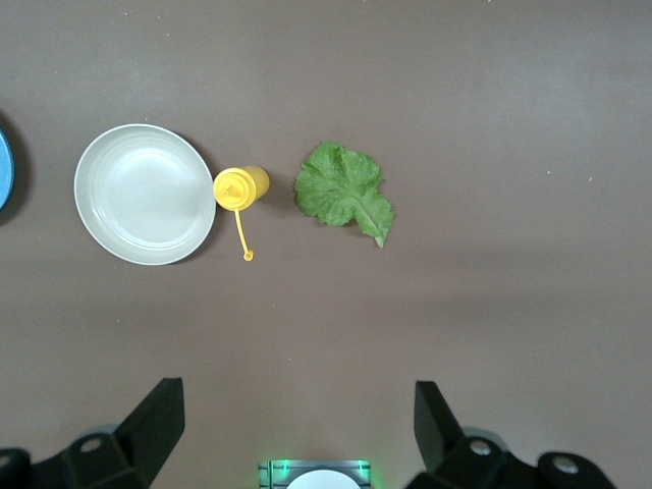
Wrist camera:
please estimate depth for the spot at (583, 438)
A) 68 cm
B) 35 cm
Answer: A
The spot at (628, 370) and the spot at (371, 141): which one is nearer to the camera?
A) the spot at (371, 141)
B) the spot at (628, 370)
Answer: A
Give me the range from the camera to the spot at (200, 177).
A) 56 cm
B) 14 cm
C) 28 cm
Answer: A
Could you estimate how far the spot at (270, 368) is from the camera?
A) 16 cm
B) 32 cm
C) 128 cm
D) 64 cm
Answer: D
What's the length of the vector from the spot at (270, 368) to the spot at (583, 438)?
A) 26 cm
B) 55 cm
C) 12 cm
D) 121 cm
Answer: B
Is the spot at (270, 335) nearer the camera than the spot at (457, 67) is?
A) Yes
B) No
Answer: B
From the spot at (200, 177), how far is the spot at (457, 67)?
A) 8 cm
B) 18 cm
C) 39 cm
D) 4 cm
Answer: C
